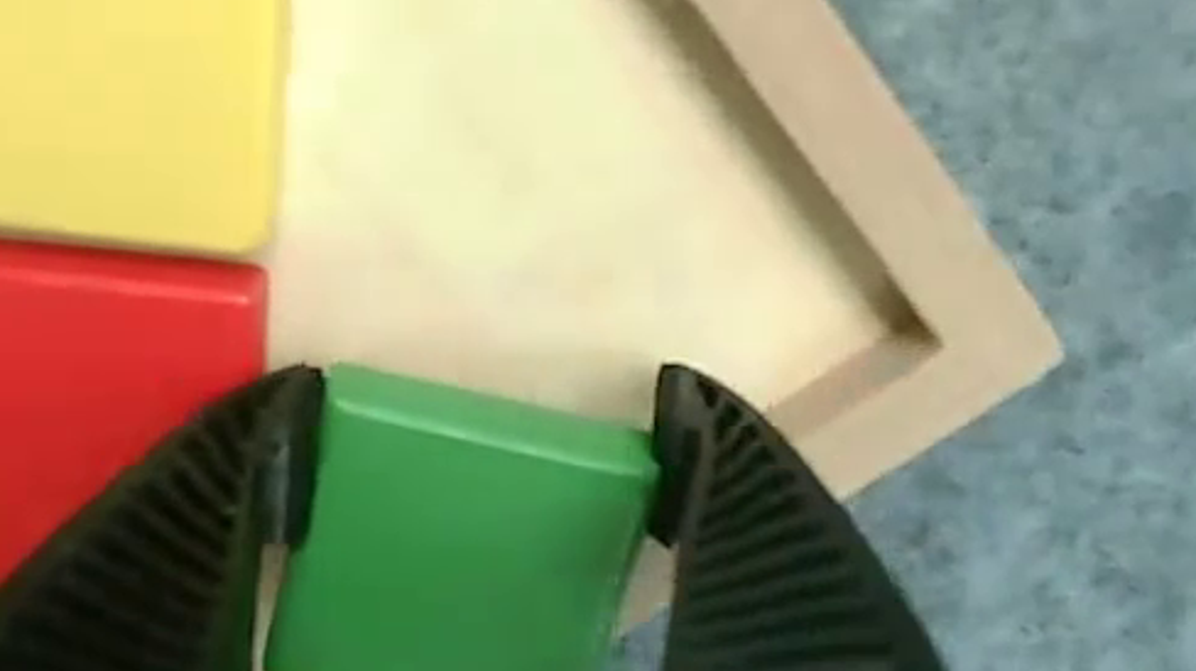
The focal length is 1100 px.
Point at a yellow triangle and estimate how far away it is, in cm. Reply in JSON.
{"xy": [30, 42], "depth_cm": 10.4}
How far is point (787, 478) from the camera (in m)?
0.099
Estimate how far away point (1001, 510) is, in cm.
13.2
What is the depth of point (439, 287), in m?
0.120
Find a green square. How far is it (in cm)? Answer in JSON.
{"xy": [454, 584], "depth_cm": 11.0}
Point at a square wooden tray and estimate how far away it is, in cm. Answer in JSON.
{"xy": [596, 140], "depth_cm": 11.5}
